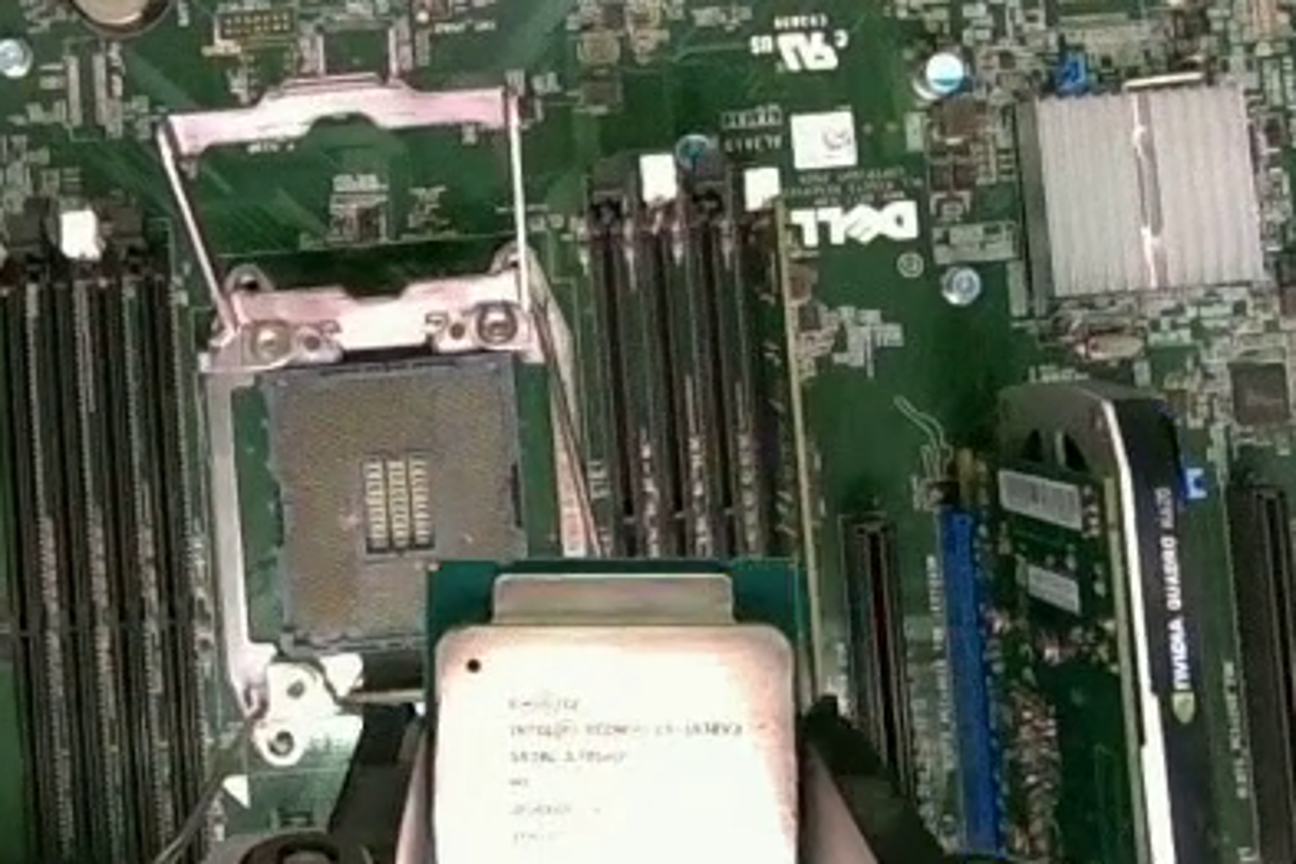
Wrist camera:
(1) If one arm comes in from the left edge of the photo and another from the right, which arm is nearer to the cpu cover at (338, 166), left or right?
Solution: left
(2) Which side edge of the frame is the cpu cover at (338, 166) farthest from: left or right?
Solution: right
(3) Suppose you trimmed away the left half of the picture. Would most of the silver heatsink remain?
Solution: yes
